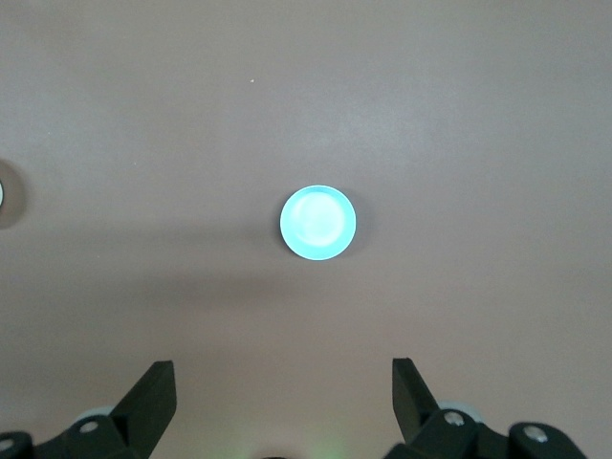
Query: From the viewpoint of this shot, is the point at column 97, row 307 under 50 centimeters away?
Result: No.
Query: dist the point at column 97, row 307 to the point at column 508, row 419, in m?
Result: 0.772 meters.
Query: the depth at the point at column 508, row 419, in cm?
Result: 67.9 centimeters.
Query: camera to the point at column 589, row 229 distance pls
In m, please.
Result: 0.622 meters.
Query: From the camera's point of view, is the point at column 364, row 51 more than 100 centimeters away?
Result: No.
